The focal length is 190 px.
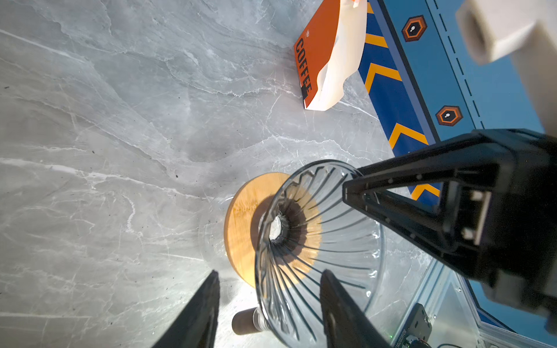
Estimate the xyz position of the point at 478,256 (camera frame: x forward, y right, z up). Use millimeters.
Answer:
(100, 106, -42)

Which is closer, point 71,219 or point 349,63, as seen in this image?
point 71,219

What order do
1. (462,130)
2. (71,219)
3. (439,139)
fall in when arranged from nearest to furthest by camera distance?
(71,219) < (462,130) < (439,139)

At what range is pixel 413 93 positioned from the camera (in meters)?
0.476

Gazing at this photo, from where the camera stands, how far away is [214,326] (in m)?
0.086

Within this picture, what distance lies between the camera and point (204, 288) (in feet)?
0.260

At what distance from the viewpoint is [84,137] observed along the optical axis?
0.719 feet

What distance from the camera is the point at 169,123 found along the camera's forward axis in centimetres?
26.3

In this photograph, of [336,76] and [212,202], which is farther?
[336,76]

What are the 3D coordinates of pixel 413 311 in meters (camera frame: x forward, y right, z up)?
(0.446, 0.324, -0.301)

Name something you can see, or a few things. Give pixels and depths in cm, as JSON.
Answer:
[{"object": "small brown vial", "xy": [244, 320], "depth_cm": 21.1}]

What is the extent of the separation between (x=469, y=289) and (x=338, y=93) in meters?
0.687

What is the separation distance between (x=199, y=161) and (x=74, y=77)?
0.527 feet

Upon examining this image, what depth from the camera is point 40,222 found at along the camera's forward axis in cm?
19.4

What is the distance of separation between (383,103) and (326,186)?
19.94 inches

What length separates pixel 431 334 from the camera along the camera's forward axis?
464 mm

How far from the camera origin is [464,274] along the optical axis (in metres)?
0.105

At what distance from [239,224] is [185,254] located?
0.132 metres
